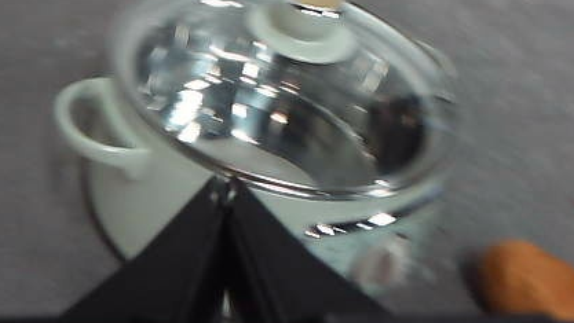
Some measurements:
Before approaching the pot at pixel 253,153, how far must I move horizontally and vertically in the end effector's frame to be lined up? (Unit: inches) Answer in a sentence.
The alignment correction needed for the pot at pixel 253,153 in the tool frame is 1.0 inches right and 7.0 inches down.

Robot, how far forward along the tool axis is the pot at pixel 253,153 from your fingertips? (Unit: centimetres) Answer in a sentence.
For the fingertips to be even with the pot at pixel 253,153, the arm must advance 35.6 centimetres.

